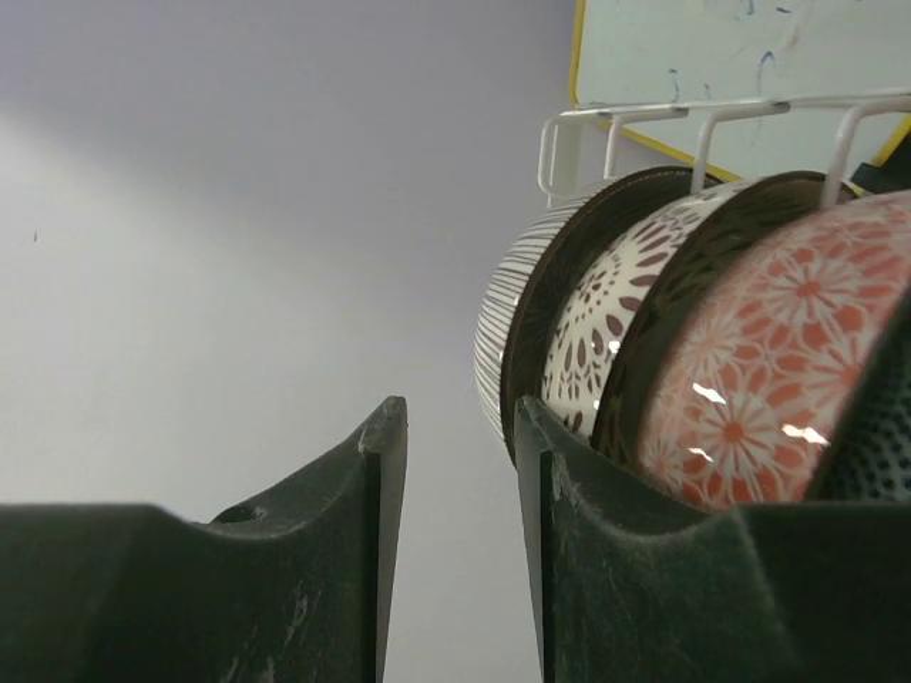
Measured against the claw, the brown-petal bowl @ column 612, row 327 lies right.
Relative to the gripper, the striped bowl @ column 501, row 335 is on the right.
The off-center distance of the red floral bowl @ column 769, row 384 from the gripper centerline is 5 centimetres right.
